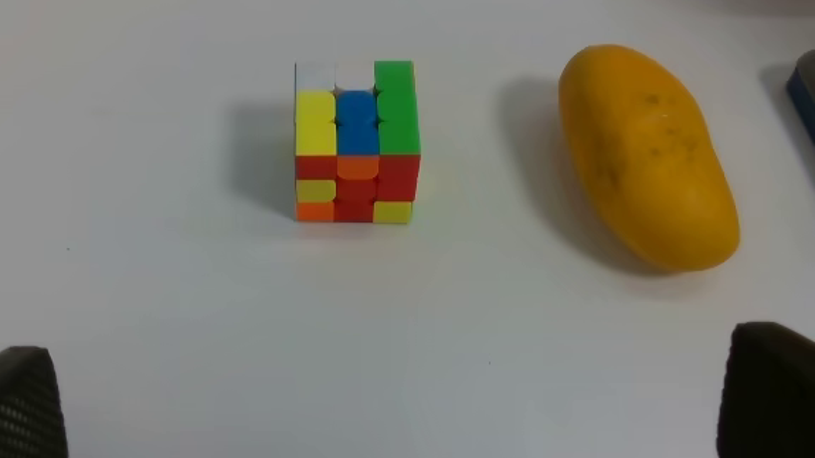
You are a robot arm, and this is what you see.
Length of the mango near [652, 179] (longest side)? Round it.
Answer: 9 cm.
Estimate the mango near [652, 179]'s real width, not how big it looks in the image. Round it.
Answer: 5 cm.
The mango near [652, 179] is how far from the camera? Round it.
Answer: 32 cm.
